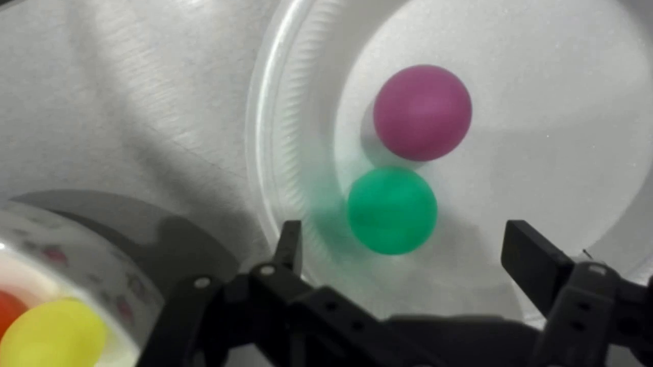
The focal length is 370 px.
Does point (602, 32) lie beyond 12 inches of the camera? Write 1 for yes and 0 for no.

0

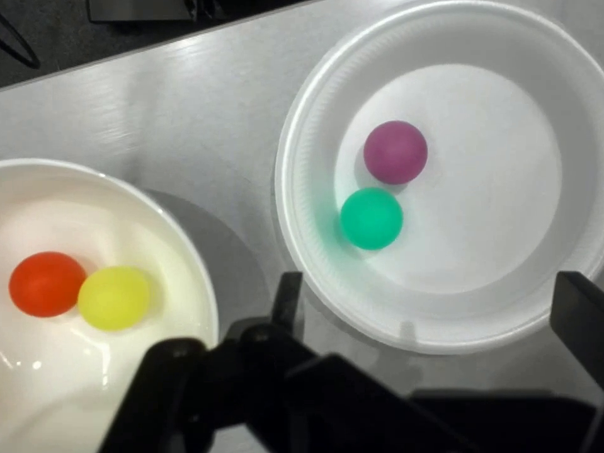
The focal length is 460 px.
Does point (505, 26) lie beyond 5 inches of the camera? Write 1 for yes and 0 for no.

1

